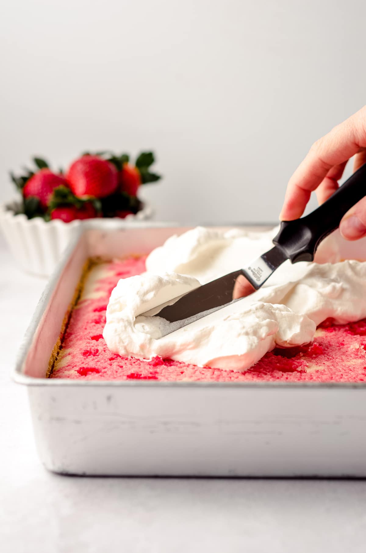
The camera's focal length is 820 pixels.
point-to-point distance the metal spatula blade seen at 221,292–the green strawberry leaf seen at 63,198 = 0.216 meters.
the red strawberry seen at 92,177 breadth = 0.043 meters.
